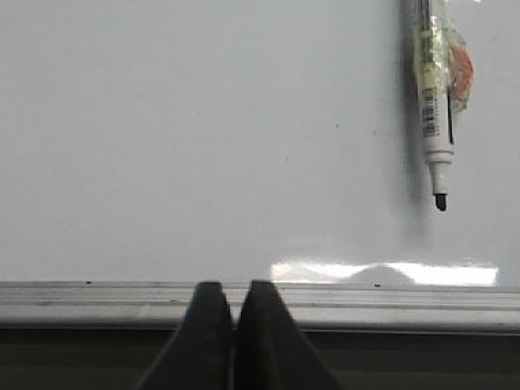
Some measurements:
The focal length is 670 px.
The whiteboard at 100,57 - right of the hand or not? No
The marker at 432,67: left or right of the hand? Right
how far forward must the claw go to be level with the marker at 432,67 8 in
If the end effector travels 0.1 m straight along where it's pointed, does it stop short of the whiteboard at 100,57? Yes
